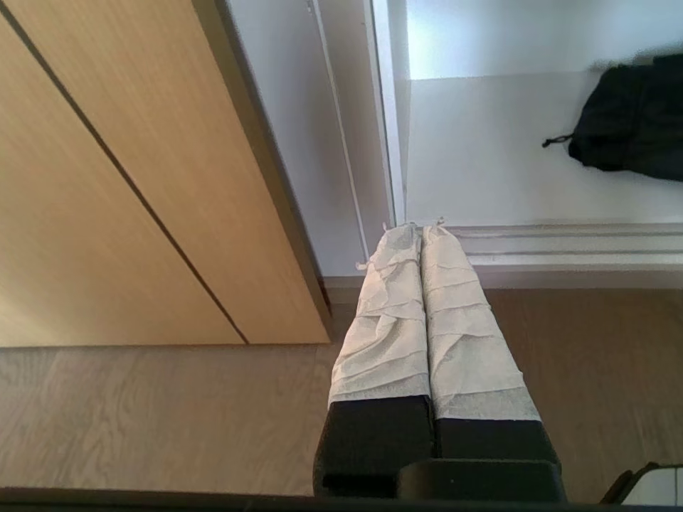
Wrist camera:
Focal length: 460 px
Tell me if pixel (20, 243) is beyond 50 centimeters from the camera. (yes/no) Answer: Yes.
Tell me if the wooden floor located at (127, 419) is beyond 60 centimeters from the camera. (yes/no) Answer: Yes.
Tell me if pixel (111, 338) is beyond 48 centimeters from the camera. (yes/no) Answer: Yes.
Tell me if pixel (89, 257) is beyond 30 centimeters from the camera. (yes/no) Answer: Yes.
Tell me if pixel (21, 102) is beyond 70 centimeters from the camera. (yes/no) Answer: No.
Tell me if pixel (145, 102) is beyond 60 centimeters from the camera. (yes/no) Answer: No.
